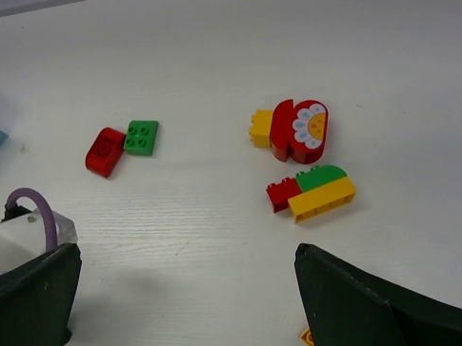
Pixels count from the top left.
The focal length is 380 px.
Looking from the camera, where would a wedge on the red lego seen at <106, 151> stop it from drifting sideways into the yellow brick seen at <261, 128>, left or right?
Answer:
right
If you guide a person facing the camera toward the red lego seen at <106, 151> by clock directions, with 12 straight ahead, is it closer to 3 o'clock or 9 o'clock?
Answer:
3 o'clock
